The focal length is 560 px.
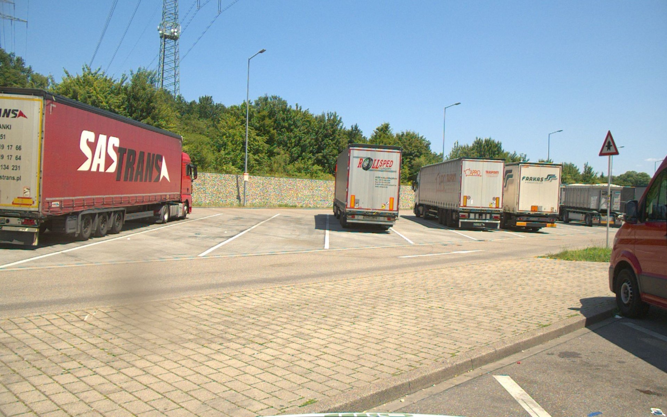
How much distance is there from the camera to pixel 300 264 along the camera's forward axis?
13.7 metres

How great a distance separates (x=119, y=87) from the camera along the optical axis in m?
44.0

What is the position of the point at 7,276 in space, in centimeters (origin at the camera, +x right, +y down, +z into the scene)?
(-637, 131, 1079)

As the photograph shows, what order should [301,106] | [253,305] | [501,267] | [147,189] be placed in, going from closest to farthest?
[253,305] < [501,267] < [147,189] < [301,106]

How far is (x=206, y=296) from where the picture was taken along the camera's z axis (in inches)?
309

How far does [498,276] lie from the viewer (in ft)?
36.6

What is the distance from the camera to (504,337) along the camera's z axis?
624cm

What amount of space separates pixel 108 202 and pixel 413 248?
34.6ft

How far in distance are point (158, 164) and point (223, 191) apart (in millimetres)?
23005

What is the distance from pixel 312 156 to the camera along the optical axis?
2314 inches

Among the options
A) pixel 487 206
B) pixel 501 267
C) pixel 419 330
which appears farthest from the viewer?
pixel 487 206

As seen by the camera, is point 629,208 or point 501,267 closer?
point 629,208

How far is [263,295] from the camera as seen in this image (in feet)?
26.7

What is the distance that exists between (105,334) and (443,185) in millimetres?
32204

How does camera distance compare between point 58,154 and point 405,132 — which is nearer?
point 58,154

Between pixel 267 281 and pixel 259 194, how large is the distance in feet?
130

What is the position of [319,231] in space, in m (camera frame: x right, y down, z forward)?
(-0.90, 1.19, 26.24)

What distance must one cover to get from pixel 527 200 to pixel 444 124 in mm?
37359

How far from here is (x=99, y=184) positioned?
18.2 m

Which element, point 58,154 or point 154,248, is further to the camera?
point 154,248

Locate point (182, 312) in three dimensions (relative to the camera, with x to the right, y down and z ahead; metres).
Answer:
(-1.95, 1.28, 6.97)

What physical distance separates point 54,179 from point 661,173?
14357 mm

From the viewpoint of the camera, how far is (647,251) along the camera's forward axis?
7.68m
